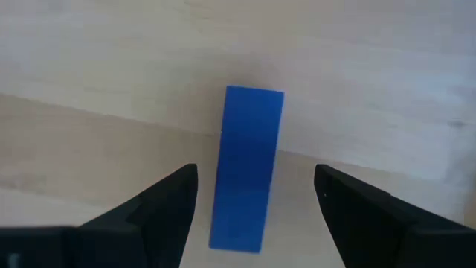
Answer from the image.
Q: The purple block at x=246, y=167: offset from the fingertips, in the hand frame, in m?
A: You'd move 0.007 m left, 0.007 m up and 0.008 m back.
